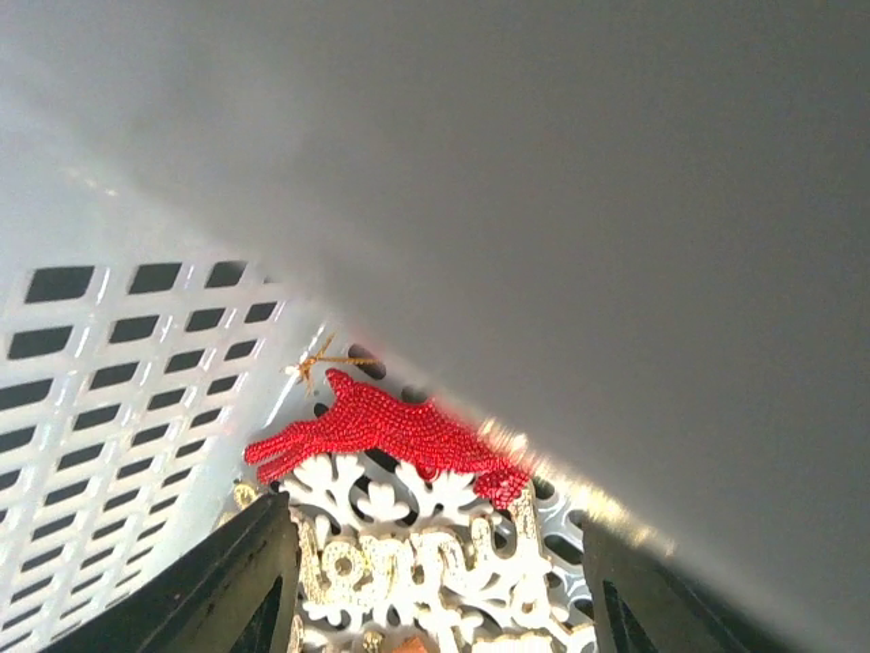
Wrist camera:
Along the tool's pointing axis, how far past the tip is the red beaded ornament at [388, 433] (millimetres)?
Roughly 27mm
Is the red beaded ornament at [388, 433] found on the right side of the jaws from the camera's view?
Nope
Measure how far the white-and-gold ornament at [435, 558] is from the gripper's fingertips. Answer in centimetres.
Roughly 3.2cm
